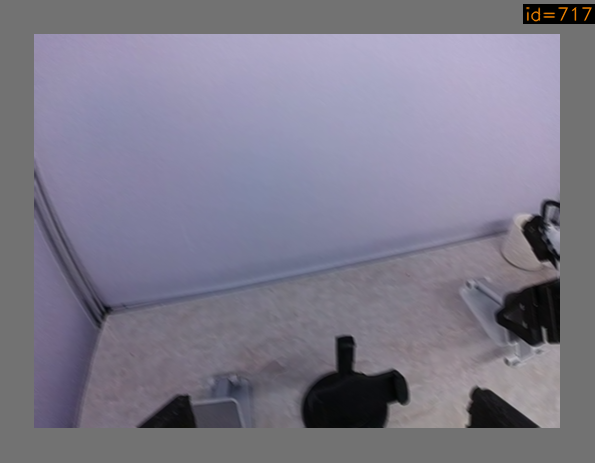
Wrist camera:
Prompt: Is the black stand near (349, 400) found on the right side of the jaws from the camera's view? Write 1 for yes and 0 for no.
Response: 1

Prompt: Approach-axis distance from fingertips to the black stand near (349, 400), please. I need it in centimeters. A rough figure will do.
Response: 10

